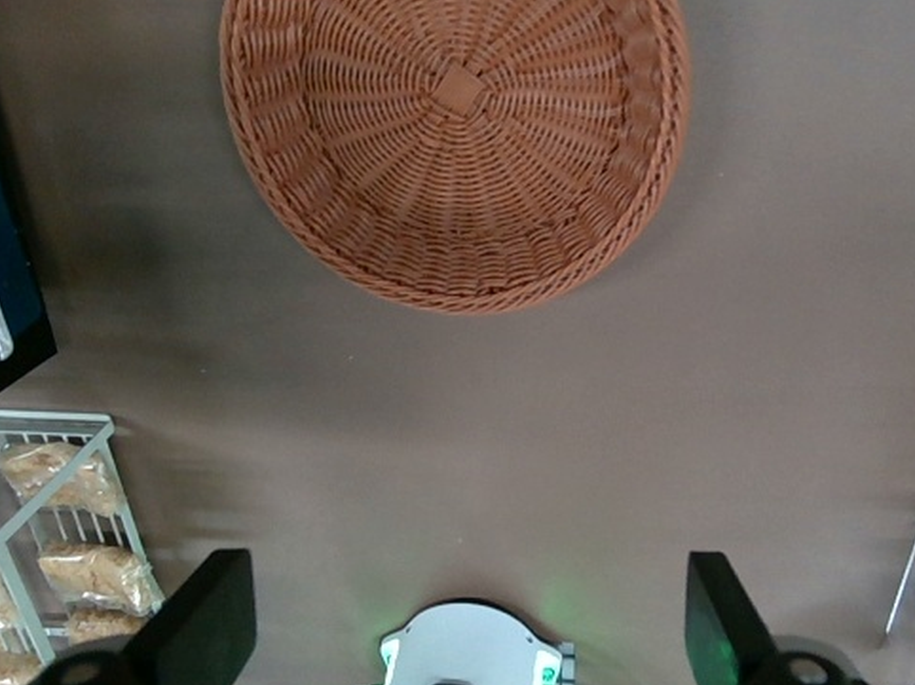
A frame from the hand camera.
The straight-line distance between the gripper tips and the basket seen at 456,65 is 39.2 centimeters.
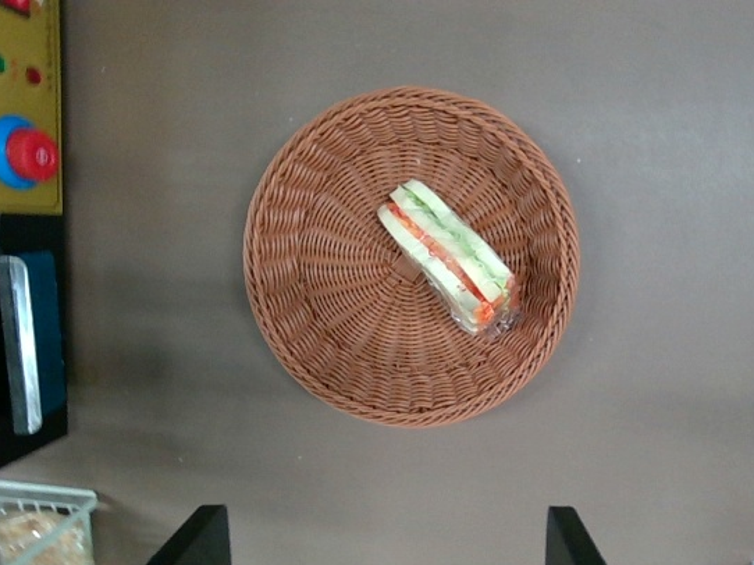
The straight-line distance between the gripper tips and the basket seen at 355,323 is 37.7 centimeters.
